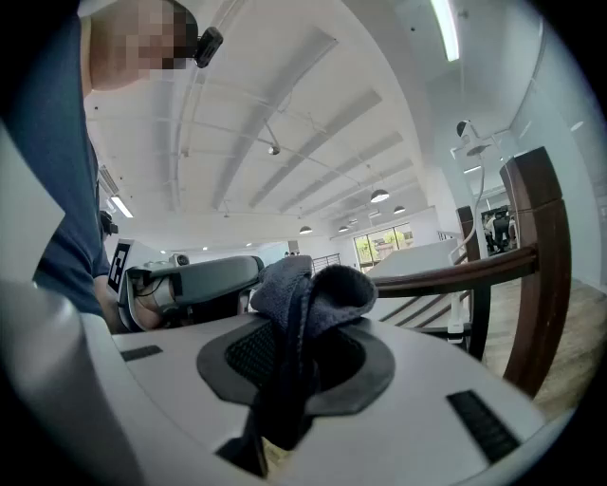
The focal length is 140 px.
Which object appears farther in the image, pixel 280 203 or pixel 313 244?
pixel 313 244

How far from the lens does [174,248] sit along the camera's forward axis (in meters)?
4.107

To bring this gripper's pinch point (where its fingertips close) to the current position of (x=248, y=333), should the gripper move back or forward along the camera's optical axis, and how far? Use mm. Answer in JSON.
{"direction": "back", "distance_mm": 41}

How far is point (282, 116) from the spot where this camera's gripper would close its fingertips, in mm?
3129

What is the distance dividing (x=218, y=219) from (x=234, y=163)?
2673 millimetres

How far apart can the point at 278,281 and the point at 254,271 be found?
0.029 m

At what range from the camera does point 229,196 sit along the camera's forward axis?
4.345 metres

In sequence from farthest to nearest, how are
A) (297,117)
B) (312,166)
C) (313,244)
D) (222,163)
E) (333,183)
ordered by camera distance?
(313,244)
(333,183)
(312,166)
(222,163)
(297,117)

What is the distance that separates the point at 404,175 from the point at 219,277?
6109 millimetres

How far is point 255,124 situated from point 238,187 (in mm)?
2220

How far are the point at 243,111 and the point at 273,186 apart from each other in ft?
8.038

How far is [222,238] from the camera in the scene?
5010 mm

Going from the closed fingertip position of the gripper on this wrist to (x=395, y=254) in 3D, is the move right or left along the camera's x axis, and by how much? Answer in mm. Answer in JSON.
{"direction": "right", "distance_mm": 1290}

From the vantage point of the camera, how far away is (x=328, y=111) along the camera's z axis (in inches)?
85.53

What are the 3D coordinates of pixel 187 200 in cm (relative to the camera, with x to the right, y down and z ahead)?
(-367.4, -125.8, 376.4)

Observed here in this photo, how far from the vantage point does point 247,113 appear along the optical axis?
1.903 metres

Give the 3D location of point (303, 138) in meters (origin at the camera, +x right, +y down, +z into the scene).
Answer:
(0.010, -2.285, 2.812)

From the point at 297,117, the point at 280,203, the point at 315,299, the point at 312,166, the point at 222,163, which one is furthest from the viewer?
the point at 280,203

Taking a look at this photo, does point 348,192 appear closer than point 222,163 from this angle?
No

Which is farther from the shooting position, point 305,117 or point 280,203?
point 280,203

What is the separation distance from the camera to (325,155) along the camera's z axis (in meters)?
3.411

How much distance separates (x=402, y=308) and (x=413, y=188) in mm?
5751

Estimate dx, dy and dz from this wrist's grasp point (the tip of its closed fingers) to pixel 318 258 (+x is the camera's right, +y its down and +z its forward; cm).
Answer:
(78.0, 86.3, 692.5)

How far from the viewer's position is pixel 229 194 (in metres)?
4.230

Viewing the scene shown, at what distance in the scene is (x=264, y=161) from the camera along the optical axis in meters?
3.298

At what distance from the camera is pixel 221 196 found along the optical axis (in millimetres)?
4069

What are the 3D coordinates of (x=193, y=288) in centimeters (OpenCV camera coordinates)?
(-8.1, 3.6, 8.9)
